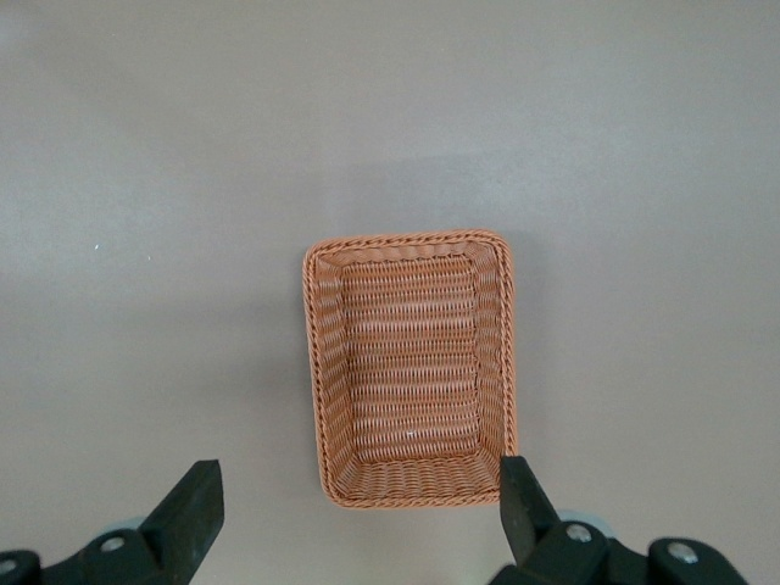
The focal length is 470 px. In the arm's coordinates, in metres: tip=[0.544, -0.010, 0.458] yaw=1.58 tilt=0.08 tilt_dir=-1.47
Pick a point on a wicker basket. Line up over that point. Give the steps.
Wicker basket: pixel (410, 310)
Going straight down, the gripper lands at: (410, 298)
Gap right in the picture ≈ 0.000 m
Gap up in the picture ≈ -0.015 m
Picture right, in the arm's axes = (cos(yaw), sin(yaw)) = (cos(1.58), sin(1.58)) = (-0.009, 1.000)
Picture up, in the arm's axes = (-sin(yaw), cos(yaw)) = (-1.000, -0.009)
Move = gap right · picture right + gap up · picture up = 0.000 · (-0.009, 1.000) + (-0.015) · (-1.000, -0.009) = (0.015, 0.000) m
Goal = tip + move = (0.544, -0.010) + (0.015, 0.000) = (0.559, -0.010) m
Distance to move = √(0.015² + 0.000²) = 0.015 m
Lined up before moving (within 0.02 m)? 0.015 < 0.02, so yes
